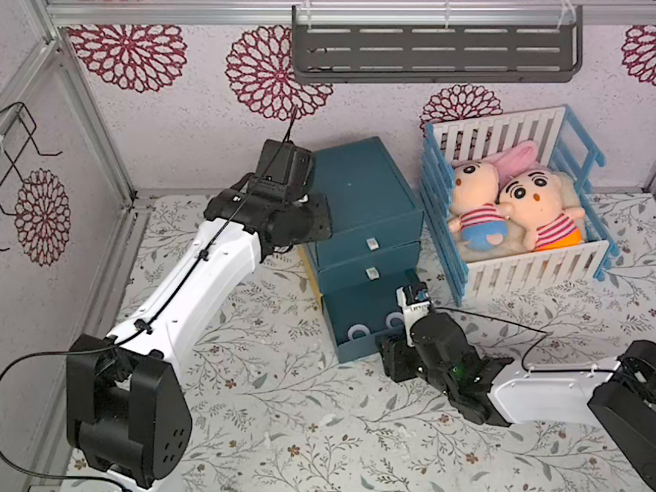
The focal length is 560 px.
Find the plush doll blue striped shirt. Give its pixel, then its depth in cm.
(485, 229), 105.6 cm
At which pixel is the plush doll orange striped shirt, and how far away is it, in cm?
(534, 200), 102.5 cm
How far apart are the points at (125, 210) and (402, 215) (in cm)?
70.5
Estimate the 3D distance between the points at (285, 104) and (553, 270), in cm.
61.4
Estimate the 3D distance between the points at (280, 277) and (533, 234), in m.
0.492
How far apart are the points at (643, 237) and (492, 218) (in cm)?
36.4
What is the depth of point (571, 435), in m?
0.896
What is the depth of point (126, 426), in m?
0.475
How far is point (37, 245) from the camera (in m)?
0.962
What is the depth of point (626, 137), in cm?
117.7
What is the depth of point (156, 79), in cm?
106.5
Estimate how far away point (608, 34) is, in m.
1.006
